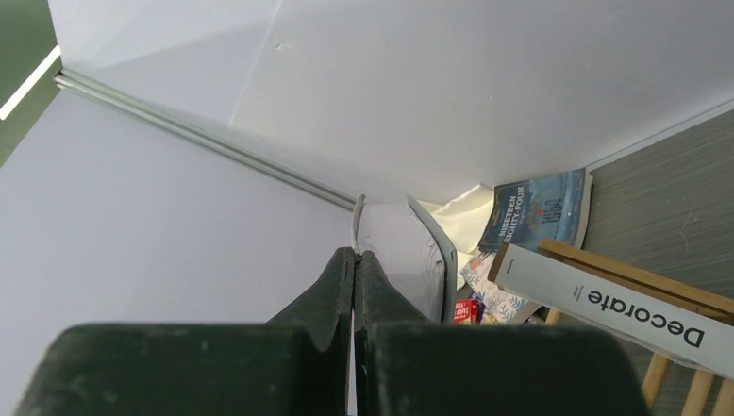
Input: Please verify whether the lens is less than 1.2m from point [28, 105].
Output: No
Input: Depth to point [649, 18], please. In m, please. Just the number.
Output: 0.494
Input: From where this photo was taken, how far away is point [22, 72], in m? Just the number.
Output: 2.650
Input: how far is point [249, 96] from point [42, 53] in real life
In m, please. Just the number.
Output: 2.810
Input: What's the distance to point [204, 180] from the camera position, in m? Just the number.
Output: 0.911
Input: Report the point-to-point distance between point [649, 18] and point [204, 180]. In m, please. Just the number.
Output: 0.839
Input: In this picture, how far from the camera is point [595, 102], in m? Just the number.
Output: 0.622
